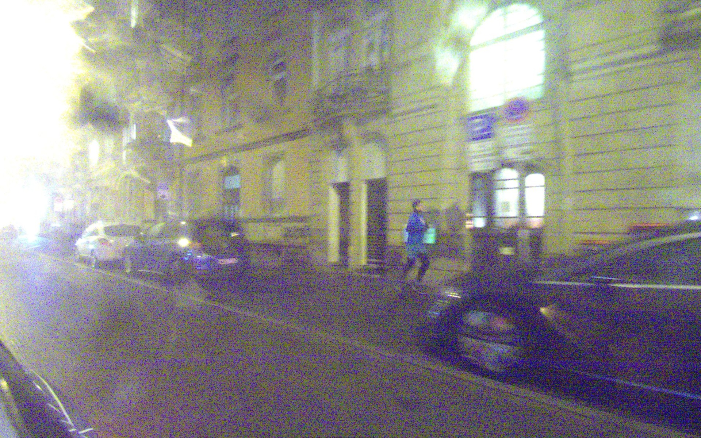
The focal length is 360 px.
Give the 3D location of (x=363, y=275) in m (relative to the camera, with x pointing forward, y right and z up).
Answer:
(9.37, 0.47, -1.44)

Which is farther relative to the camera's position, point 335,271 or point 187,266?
point 335,271

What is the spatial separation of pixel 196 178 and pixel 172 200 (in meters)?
1.79

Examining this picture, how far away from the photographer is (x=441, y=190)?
8.06 m

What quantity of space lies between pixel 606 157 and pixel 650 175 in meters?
0.65

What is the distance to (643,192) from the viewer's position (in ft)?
18.8

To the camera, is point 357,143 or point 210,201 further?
point 210,201

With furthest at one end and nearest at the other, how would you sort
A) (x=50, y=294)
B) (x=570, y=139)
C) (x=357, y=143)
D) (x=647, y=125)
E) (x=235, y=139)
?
(x=235, y=139) → (x=357, y=143) → (x=50, y=294) → (x=570, y=139) → (x=647, y=125)

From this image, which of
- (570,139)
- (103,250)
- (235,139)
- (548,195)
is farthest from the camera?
(235,139)

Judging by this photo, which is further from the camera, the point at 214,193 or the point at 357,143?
the point at 214,193

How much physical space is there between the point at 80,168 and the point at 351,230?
29.3 metres

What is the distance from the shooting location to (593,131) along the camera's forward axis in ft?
20.4

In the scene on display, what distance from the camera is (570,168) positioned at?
6.42m

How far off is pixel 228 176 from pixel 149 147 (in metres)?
5.37

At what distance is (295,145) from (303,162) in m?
0.66

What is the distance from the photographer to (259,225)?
1266cm

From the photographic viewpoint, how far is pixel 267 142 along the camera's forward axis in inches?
484

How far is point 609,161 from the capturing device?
6.06 m

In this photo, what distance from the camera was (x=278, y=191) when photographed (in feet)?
40.4

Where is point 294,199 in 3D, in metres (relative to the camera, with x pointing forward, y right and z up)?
(11.48, -1.61, 0.56)

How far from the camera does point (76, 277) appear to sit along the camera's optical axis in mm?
9992

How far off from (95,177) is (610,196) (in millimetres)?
30254

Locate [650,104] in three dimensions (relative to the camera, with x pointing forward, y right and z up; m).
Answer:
(5.71, 4.79, 1.72)
